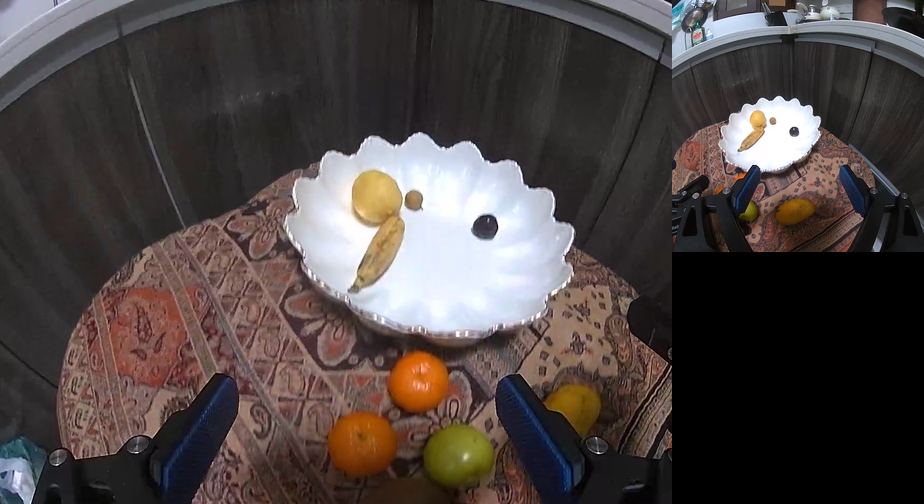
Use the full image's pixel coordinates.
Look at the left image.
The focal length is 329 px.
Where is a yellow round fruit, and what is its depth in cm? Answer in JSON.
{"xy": [376, 197], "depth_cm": 33.7}
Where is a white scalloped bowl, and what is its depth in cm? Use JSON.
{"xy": [520, 296], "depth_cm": 28.8}
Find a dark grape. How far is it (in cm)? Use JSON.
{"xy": [486, 226], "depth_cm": 34.5}
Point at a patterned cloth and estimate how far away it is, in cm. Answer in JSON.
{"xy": [166, 328], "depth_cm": 28.4}
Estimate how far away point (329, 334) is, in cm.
28.9
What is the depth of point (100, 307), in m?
0.293
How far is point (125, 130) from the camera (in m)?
0.282
